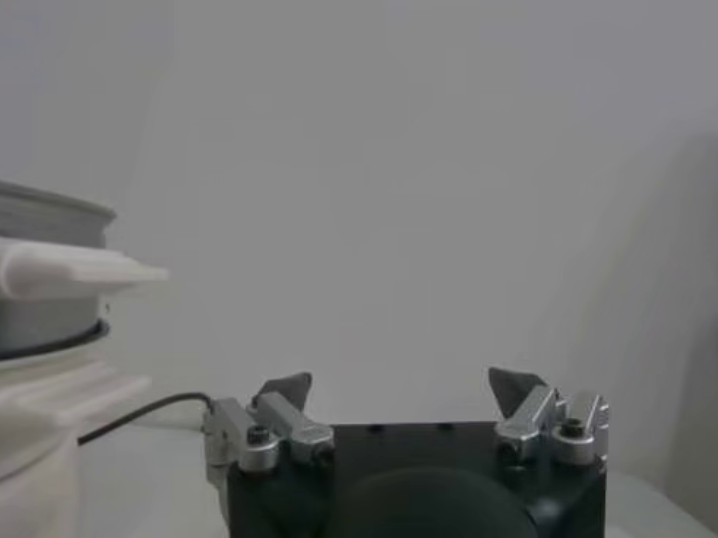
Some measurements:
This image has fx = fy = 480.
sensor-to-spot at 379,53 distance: 56.2 cm.
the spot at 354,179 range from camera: 55.8 cm.
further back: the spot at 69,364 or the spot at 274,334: The spot at 274,334.
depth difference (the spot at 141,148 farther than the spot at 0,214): 34.7 cm.
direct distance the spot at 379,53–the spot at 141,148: 29.0 cm.
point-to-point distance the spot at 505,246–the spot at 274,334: 28.8 cm.
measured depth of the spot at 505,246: 56.4 cm.
